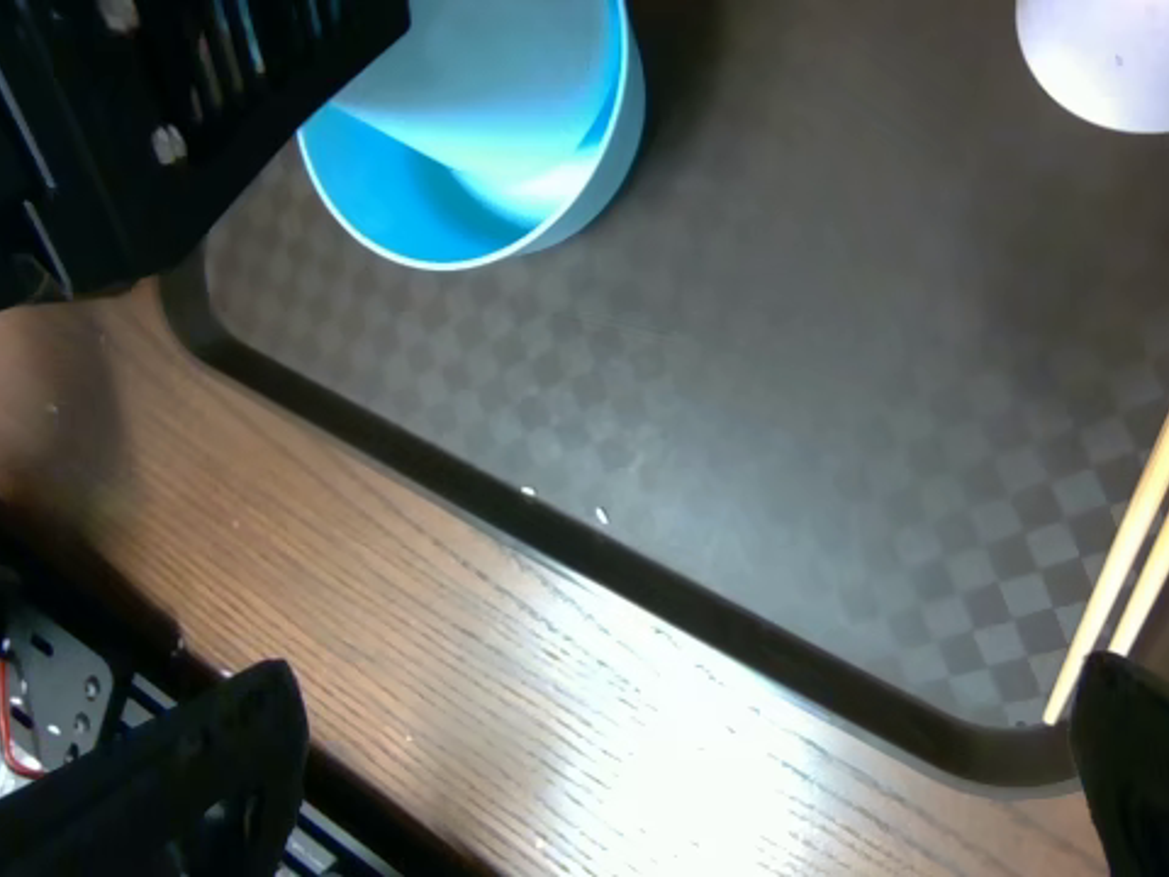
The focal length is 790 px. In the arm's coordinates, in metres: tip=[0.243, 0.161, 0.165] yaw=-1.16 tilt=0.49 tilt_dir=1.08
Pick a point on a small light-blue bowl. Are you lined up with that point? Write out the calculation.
Small light-blue bowl: at (446, 220)
Going straight down, the gripper lands at: (839, 518)
Gap right in the picture ~ -0.131 m
Gap up in the picture ~ 0.100 m
Picture right, in the arm's axes = (cos(yaw), sin(yaw)) = (cos(-1.16), sin(-1.16)) = (0.399, -0.917)
Picture up, in the arm's axes = (-sin(yaw), cos(yaw)) = (0.917, 0.399)
Move = gap right * picture right + gap up * picture up = -0.131 * (0.399, -0.917) + 0.100 * (0.917, 0.399) = (0.039, 0.160) m
New position = tip + move = (0.243, 0.161) + (0.039, 0.160) = (0.282, 0.321) m
Distance to move = sqrt(0.039**2 + 0.160**2) = 0.165 m
Lined up (within 0.02 m)? 0.165 >= 0.02, so no
